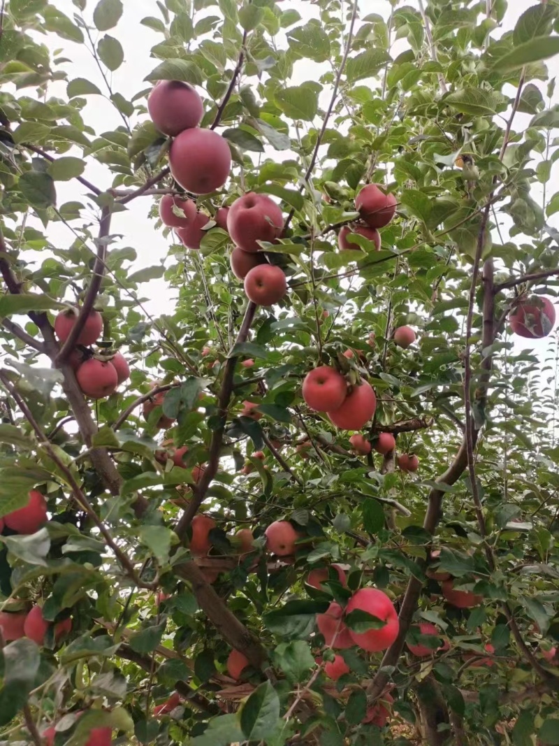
Grasp planning: width of the ripe red apple at (200, 160)?
1. 14 centimetres 2. 8 centimetres
-> 2
the depth at the ripe red apple at (200, 160)?
1. 46 centimetres 2. 96 centimetres
-> 2
Length of the cluster of apples at (91, 366)?
1. 26 centimetres 2. 15 centimetres
-> 2
Estimate the distance between the camera and the green leaf at (177, 71).
1. 43 centimetres 2. 95 centimetres 3. 64 centimetres
-> 2
